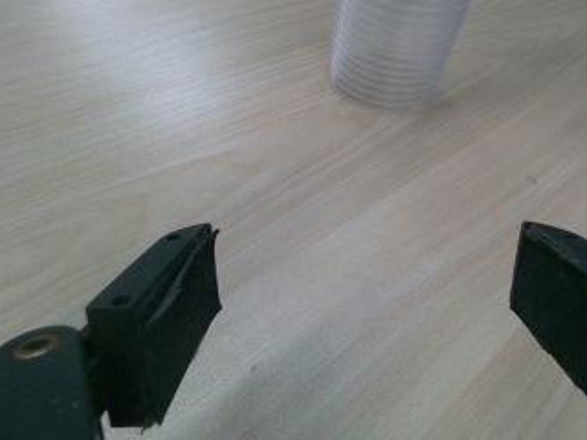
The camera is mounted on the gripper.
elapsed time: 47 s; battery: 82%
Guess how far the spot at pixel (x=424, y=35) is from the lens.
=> 202 mm
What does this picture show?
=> A robot gripper's two dark jaws are open above a light wood-grain surface, with a clear ribbed plastic cup near the top.
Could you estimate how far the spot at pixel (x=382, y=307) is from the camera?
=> 159 mm
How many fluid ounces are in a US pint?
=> There are 16 US fluid ounces in a US pint.
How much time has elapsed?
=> 47 s
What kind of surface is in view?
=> A light wood-grain surface
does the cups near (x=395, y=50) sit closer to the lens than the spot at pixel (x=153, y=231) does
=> no
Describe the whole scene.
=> The view looks down at a pale wood-grain surface. A clear, ribbed, cup-like container stands near the top edge, only partly in view. Two dark gripper jaws reach in from the left and right sides, with nothing between them but the bare surface.
